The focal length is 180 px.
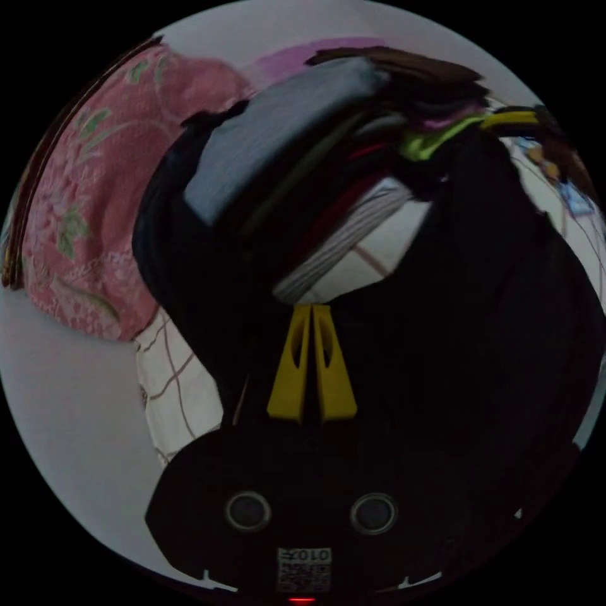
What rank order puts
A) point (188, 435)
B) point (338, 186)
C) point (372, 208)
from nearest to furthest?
point (338, 186)
point (372, 208)
point (188, 435)

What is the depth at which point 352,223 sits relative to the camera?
23.9cm

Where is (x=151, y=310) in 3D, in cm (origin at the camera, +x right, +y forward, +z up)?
(-59.9, 52.8, -0.4)

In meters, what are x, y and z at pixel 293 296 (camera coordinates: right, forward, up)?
(-0.021, 0.288, 0.022)

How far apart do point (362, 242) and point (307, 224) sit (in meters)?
0.140

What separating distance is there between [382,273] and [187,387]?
556 millimetres

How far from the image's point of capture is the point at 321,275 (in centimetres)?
29.0

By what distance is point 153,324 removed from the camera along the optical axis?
0.573m

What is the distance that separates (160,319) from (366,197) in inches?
30.25

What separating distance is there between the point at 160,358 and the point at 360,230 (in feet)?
2.439

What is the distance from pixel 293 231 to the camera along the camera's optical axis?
17.5 cm

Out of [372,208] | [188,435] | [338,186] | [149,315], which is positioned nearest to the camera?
[338,186]

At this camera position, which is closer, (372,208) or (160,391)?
(372,208)

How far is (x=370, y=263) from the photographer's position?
0.881ft

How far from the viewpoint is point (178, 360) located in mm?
451

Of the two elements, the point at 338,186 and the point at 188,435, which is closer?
the point at 338,186

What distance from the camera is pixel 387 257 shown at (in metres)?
0.259

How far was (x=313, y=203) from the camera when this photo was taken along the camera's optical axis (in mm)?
162

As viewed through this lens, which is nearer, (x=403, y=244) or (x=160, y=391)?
(x=403, y=244)

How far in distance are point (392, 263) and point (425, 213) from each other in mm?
126

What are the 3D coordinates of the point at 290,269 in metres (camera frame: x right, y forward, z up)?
(-0.023, 0.240, 0.056)

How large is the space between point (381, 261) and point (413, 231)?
0.082 metres

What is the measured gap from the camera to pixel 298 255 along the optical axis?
223 millimetres
